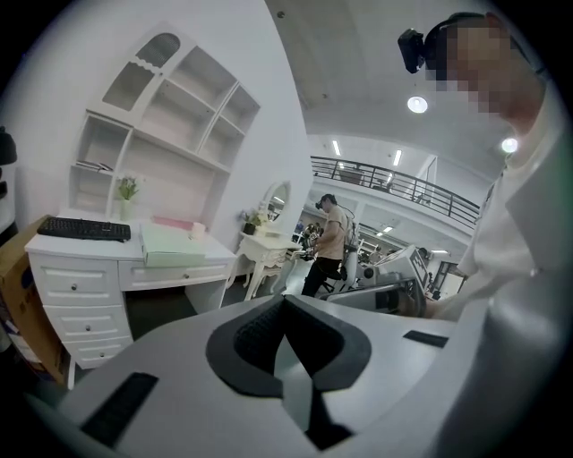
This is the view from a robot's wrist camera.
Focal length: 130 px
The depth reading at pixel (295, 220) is 8.5 ft.
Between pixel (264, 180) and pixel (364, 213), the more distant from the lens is pixel (364, 213).
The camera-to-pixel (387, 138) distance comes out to 10.8 ft.
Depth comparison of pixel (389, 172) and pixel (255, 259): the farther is pixel (389, 172).
